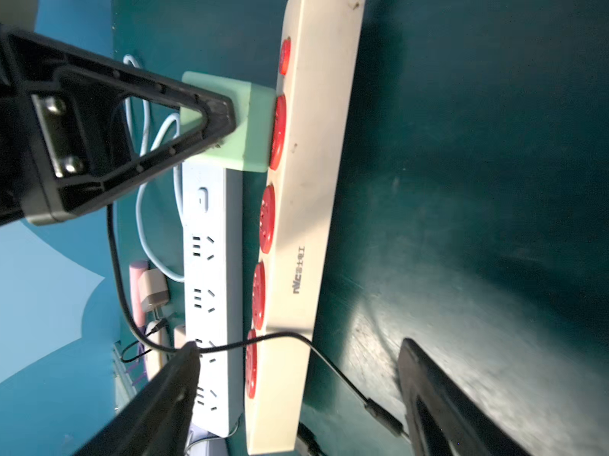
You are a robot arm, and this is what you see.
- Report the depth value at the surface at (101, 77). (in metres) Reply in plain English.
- The range from the camera to the surface at (101, 77) is 0.098m.
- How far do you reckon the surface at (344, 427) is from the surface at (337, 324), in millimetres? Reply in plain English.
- From the surface at (344, 427) to the surface at (337, 324) it is 62mm.
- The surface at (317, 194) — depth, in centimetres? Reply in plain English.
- Relative to the camera, the surface at (317, 194) sits at a depth of 12.7cm.
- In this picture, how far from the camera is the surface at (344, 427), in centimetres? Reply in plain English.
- In camera coordinates, the surface at (344, 427) has a depth of 17.0cm.
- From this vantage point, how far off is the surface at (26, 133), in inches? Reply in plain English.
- The depth of the surface at (26, 133) is 3.5in.
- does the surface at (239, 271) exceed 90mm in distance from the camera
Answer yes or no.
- yes
